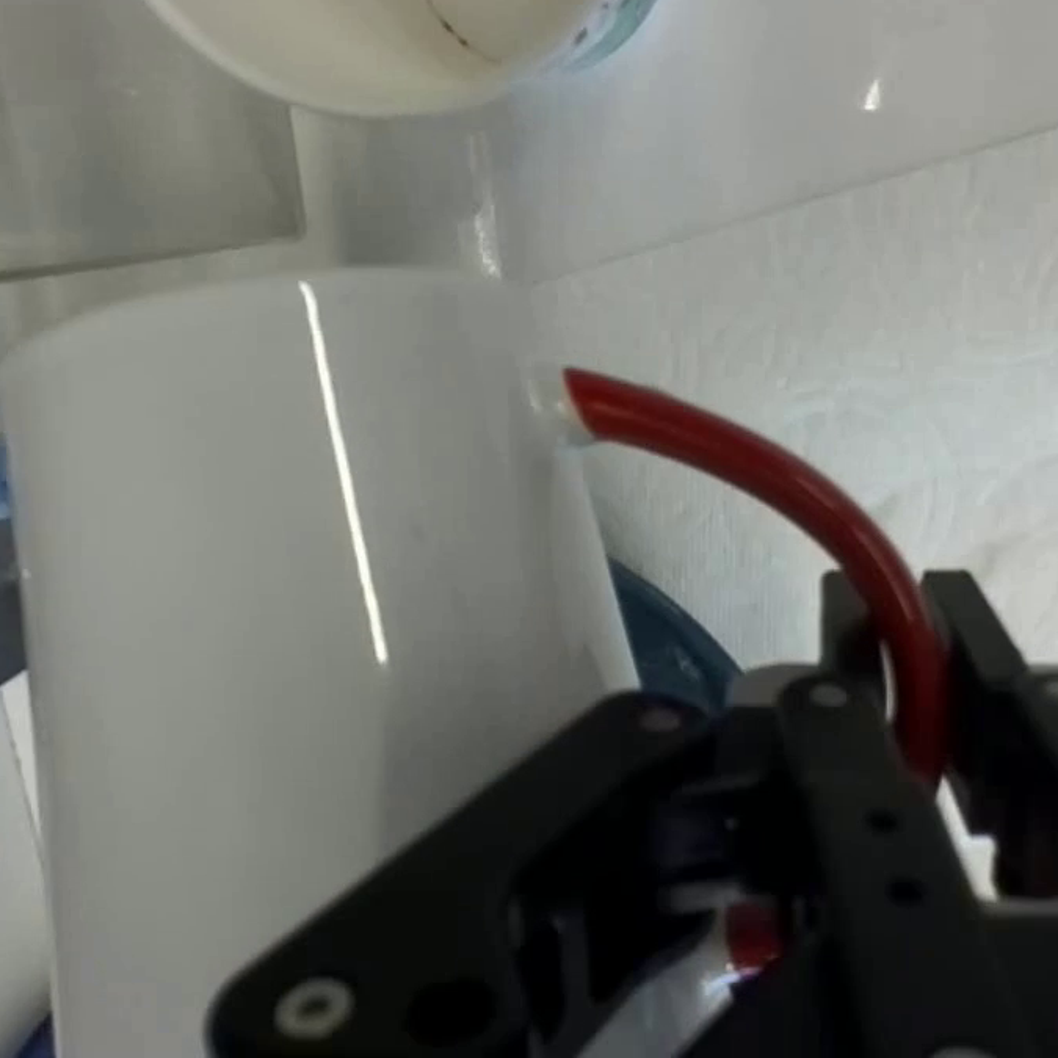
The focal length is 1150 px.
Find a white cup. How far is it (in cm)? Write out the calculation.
Location: (317, 597)
Edges: (32, 684), (621, 630)
Apparent span = sqrt((621 - 32)^2 + (684 - 630)^2) = 591 px
Physical span: about 7.0 cm
Depth = focal length * physical span / apparent span = 1150 * 7.0 / 591 = 13.6 cm
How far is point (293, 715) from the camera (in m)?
0.12
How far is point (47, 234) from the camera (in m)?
0.30
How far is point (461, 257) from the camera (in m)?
0.29
